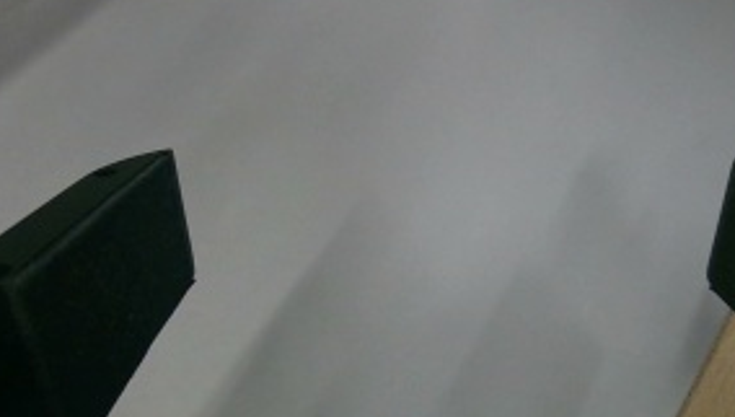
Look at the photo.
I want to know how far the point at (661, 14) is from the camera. 151 mm
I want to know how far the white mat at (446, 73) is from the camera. 150 mm
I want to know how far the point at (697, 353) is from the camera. 114 mm
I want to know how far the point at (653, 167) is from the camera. 133 mm
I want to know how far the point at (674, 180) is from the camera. 130 mm
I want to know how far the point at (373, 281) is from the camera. 129 mm
